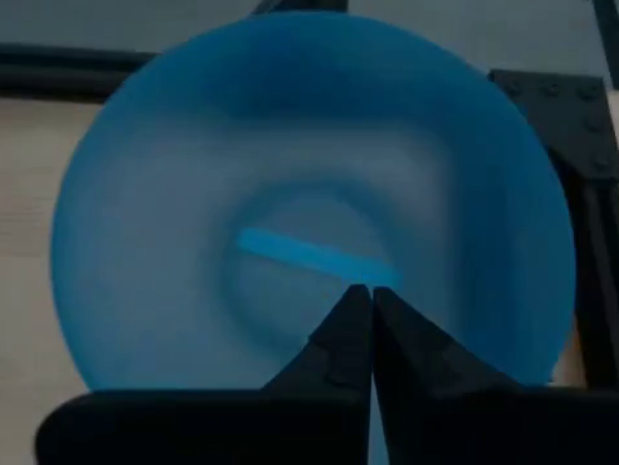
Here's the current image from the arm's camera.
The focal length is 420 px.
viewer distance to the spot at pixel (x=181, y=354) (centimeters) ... 15
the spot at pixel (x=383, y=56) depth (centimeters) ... 17
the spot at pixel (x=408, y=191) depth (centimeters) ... 20
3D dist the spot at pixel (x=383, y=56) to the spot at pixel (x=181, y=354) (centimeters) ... 14
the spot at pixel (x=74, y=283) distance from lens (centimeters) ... 13
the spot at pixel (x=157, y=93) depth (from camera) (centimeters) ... 16
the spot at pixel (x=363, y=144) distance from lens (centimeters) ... 20
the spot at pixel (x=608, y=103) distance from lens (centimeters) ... 22
